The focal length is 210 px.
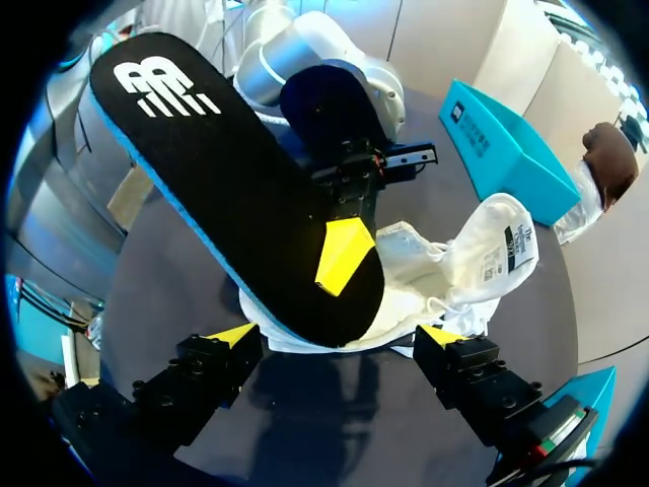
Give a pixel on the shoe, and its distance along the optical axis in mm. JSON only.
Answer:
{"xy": [451, 266], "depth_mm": 161}

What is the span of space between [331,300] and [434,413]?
21.9cm

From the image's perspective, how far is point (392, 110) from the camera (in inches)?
7.43

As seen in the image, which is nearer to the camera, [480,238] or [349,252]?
[349,252]

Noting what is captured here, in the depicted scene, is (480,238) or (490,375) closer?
(490,375)

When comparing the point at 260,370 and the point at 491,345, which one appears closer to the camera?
the point at 491,345

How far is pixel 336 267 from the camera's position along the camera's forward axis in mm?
107

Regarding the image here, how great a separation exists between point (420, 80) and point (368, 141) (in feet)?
5.604

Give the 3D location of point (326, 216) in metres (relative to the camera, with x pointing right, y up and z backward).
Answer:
(-0.007, 0.018, -0.117)

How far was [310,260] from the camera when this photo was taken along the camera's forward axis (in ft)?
0.332

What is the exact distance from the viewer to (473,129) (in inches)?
13.75

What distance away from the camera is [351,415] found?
0.586 feet

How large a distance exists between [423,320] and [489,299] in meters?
0.051

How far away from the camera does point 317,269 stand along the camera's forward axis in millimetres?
106

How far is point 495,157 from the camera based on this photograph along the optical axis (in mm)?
291

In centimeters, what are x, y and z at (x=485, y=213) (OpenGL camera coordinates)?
(10.6, 2.6, -12.8)

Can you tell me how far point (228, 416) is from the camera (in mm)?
159

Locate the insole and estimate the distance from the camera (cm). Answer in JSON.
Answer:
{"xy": [228, 183], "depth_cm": 6.8}
